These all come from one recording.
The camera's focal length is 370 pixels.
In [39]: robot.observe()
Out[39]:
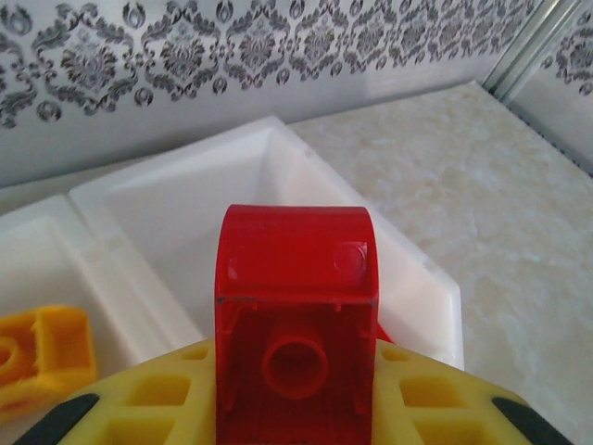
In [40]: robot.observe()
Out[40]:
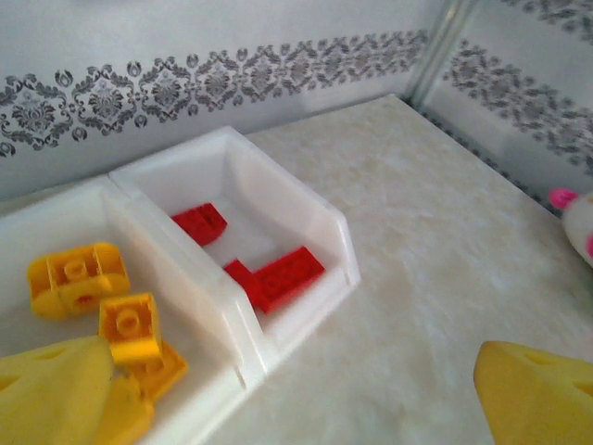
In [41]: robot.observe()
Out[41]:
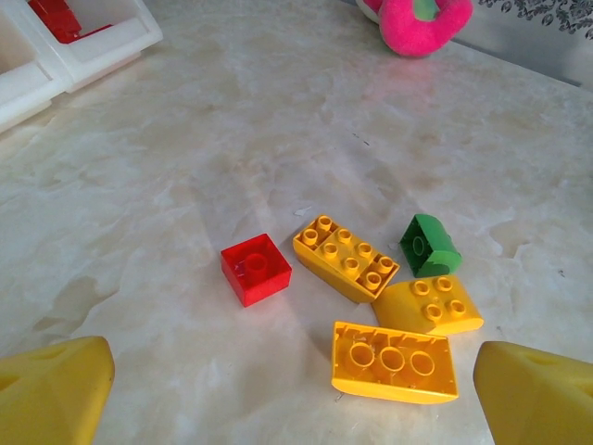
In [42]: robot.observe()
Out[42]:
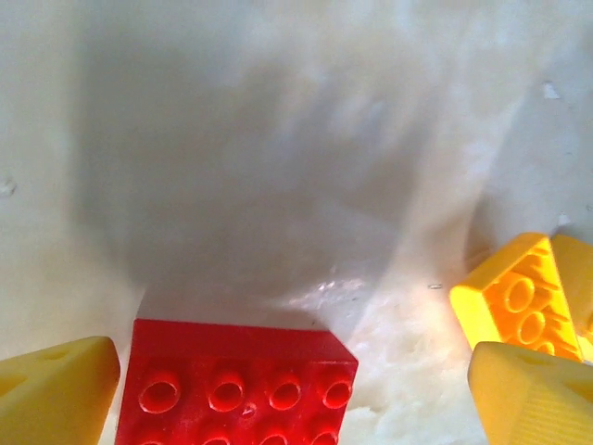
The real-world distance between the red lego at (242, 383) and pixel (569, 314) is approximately one hundred twenty millimetres.
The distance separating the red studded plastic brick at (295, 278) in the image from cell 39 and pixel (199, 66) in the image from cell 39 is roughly two hundred forty millimetres.
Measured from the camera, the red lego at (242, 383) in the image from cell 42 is ninety-two millimetres away.
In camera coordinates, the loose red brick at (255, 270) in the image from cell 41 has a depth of two hundred eighteen millimetres.
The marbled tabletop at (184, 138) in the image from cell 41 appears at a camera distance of three hundred seventeen millimetres.
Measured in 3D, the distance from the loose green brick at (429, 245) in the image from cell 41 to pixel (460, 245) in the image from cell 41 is fifty-five millimetres.
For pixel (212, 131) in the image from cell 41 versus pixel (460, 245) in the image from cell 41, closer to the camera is pixel (460, 245) in the image from cell 41.
